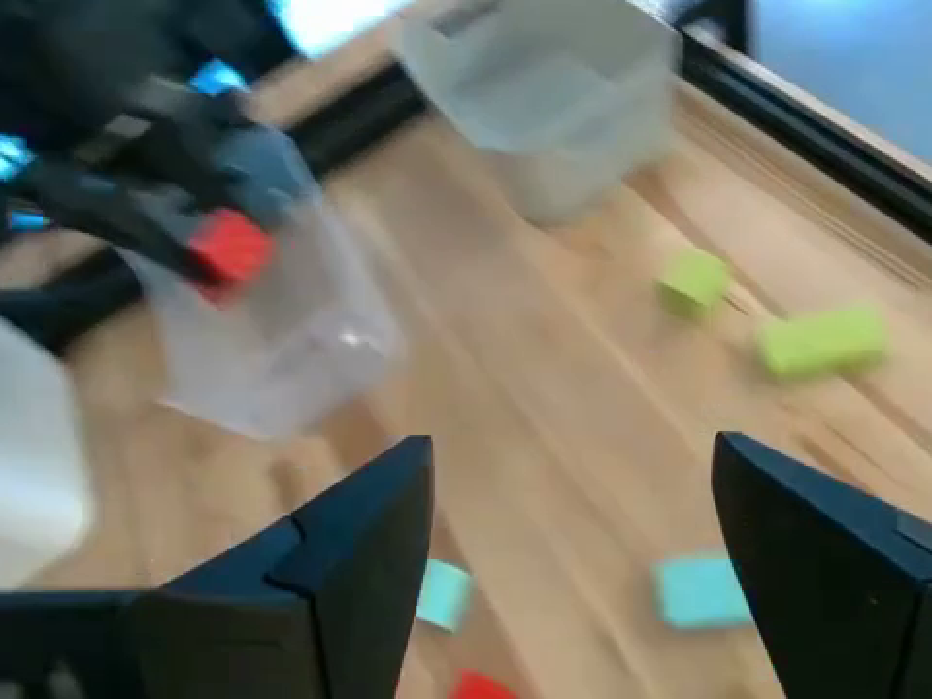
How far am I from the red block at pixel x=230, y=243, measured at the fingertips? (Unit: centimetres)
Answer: 27.8 cm
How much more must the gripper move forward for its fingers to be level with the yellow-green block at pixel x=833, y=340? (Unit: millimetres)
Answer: 218 mm
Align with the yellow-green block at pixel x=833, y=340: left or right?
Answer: right
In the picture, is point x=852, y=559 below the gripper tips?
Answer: yes
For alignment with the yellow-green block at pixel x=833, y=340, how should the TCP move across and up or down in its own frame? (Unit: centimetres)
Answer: 15.5 cm to the right, then 5.6 cm down
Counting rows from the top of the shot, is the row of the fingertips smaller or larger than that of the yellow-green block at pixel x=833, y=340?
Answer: larger
